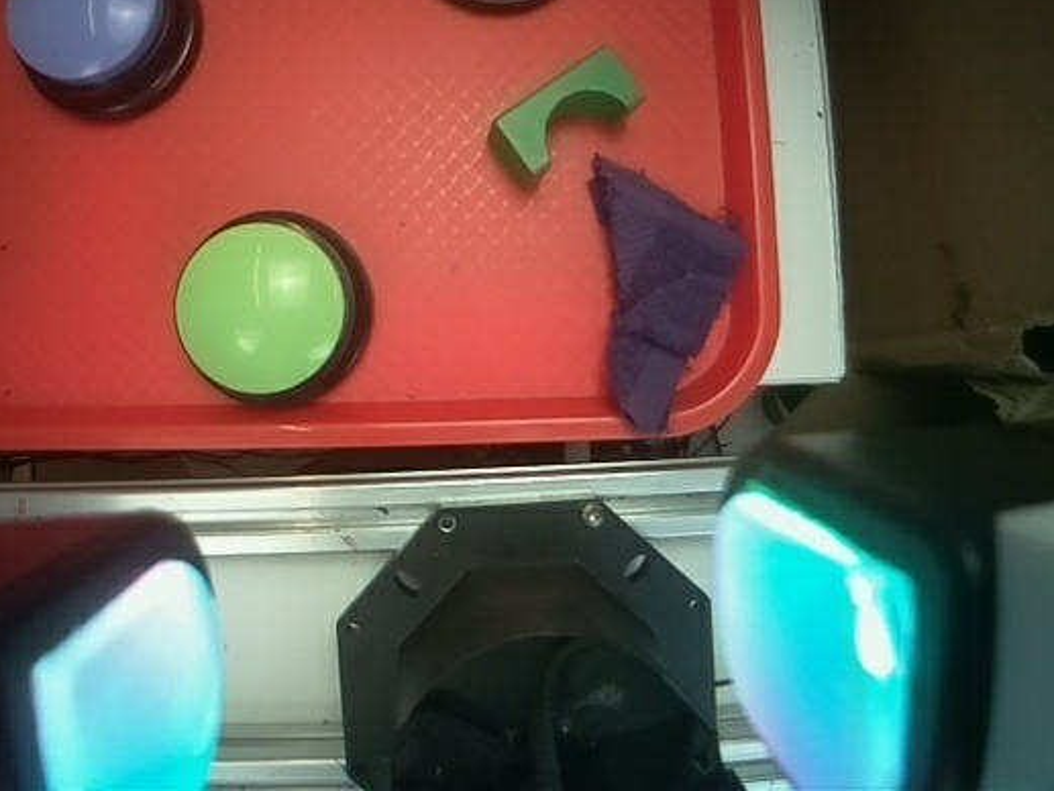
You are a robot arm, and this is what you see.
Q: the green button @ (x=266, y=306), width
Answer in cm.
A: roughly 7.8 centimeters
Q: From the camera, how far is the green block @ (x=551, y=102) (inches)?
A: roughly 11.1 inches
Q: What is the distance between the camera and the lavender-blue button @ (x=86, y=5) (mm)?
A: roughly 278 millimeters
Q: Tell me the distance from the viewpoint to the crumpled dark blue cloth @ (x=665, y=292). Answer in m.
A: roughly 0.288 meters
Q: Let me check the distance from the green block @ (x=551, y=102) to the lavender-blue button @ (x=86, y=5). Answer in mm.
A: roughly 204 millimeters
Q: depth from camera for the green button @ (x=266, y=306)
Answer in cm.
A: roughly 27.1 centimeters
